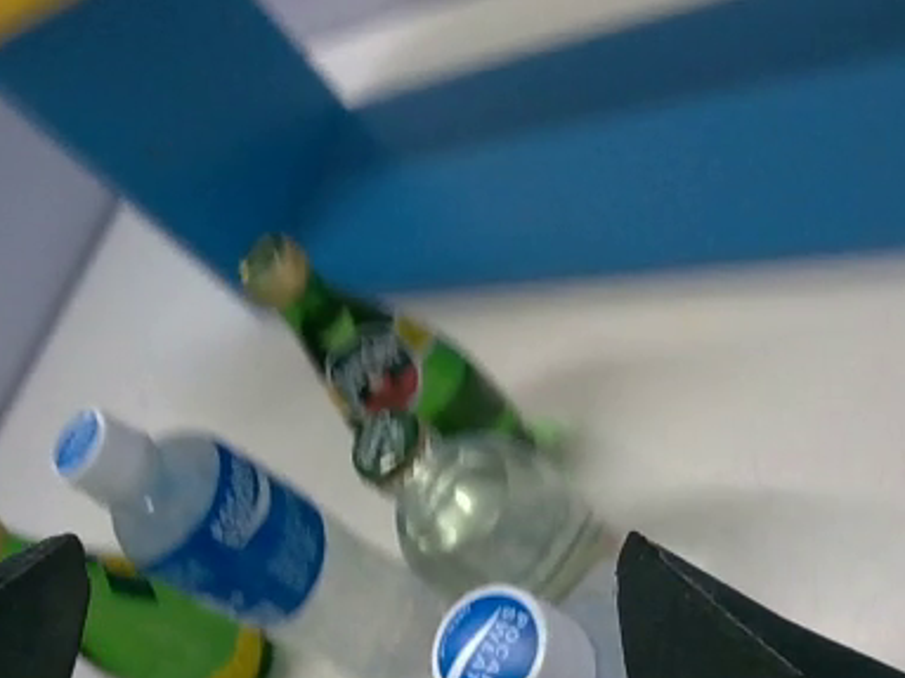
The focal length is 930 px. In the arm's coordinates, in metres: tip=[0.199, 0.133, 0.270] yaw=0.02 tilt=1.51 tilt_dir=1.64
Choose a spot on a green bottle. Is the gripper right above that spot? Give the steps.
Green bottle: at (379, 360)
Going straight down, the gripper lands at: (536, 675)
Gap right in the image ≈ -0.101 m
Gap up in the image ≈ 0.189 m
Image right, in the arm's axes = (cos(yaw), sin(yaw)) = (cos(0.02), sin(0.02)) = (1.000, 0.020)
Image up, in the arm's axes = (-sin(yaw), cos(yaw)) = (-0.020, 1.000)
Move = gap right * image right + gap up * image up = -0.101 * (1.000, 0.020) + 0.189 * (-0.020, 1.000) = (-0.105, 0.187) m
Target = tip + move = (0.199, 0.133) + (-0.105, 0.187) = (0.094, 0.320) m
Distance to move = sqrt((-0.105)^2 + 0.187^2) = 0.214 m
Lined up (within 0.02 m)? 0.214 >= 0.02, so no
